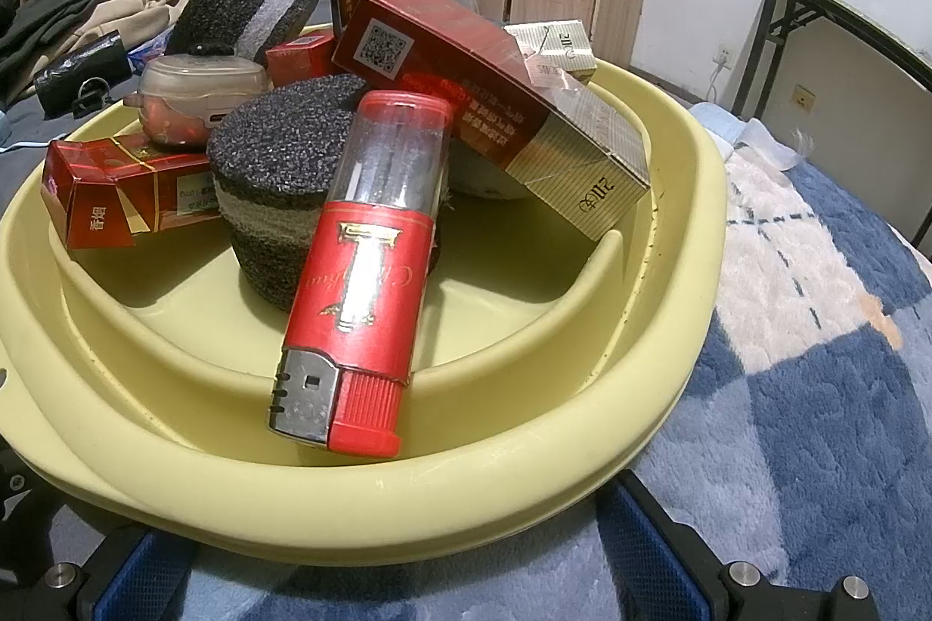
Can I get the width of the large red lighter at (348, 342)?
0.8 inches.
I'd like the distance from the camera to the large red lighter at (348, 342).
2.8 inches.
